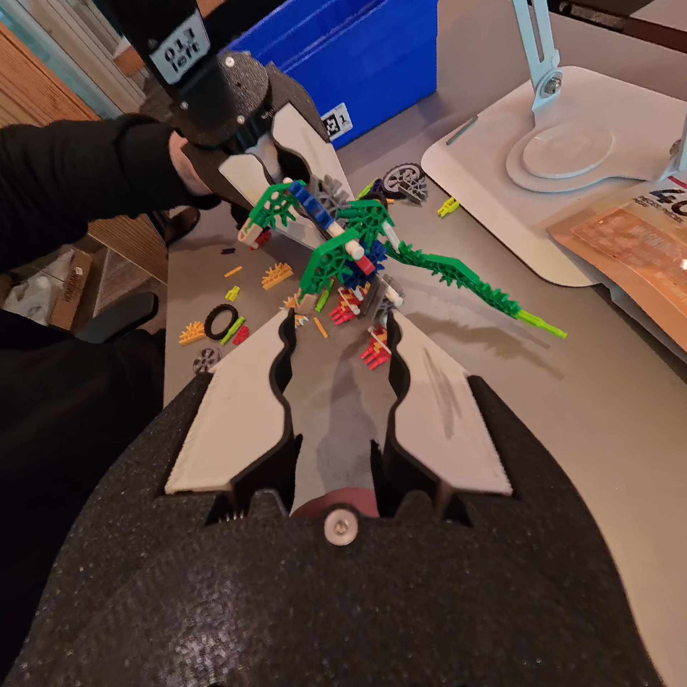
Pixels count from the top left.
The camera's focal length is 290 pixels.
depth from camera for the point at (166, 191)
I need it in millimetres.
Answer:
320 millimetres
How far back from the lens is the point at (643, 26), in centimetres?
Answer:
27.4 centimetres
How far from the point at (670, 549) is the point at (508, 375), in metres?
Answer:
0.107 metres
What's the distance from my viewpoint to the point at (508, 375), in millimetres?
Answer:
197 millimetres
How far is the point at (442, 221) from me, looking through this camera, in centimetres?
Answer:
27.3 centimetres
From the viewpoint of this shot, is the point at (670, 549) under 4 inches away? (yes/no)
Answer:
no
